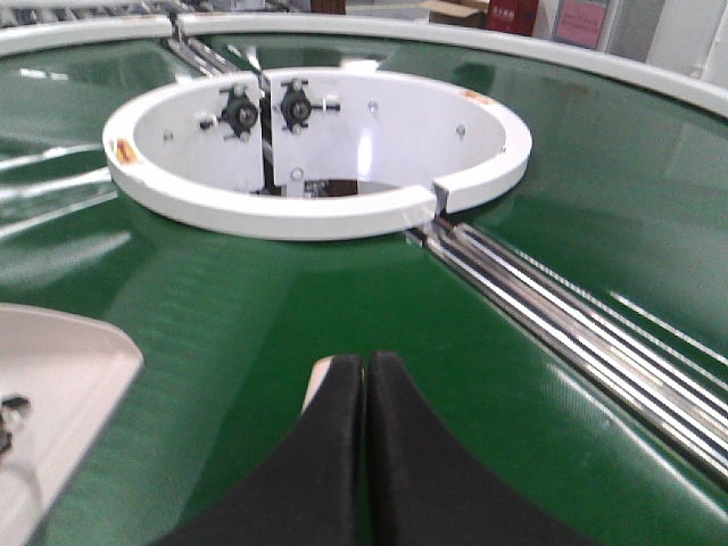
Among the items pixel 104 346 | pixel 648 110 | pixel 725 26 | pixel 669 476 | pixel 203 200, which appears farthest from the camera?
pixel 725 26

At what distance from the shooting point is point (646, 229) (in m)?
0.724

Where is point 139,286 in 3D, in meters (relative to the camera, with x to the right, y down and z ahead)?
(-0.221, 0.031, 0.558)

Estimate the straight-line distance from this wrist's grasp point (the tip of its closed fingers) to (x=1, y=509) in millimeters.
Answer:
352

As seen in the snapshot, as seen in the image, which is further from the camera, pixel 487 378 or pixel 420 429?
pixel 487 378

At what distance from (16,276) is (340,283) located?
32.0 cm

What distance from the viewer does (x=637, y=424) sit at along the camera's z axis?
1.462ft

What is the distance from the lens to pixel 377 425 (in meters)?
0.096

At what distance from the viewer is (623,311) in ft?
1.881

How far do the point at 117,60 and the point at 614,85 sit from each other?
1.109 metres

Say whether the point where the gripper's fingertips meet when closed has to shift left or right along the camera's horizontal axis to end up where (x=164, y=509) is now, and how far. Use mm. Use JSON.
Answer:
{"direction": "left", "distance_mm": 127}

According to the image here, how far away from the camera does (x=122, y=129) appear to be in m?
0.792

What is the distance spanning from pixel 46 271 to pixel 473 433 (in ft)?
1.452

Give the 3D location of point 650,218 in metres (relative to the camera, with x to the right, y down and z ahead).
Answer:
(0.379, -0.047, 0.749)

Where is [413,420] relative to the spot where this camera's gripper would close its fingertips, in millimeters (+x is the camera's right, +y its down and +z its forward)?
(8, -4, -32)

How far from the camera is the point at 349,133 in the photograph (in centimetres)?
115.7

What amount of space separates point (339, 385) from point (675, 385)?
0.482 meters

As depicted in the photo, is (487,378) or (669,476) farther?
(487,378)

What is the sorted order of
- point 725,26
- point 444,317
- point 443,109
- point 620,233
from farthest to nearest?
point 725,26
point 443,109
point 620,233
point 444,317

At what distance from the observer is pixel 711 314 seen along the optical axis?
1.896 feet

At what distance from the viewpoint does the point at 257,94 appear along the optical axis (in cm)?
105.7

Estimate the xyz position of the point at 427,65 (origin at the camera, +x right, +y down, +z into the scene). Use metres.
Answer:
(0.156, -0.460, 1.373)

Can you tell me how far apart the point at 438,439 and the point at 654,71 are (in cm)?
145.1

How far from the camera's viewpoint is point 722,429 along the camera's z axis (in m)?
0.448

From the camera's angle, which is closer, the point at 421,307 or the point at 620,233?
the point at 421,307

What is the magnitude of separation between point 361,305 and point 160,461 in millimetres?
231

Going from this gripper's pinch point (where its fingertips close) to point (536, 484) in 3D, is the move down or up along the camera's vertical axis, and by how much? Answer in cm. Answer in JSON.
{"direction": "down", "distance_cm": 13.0}
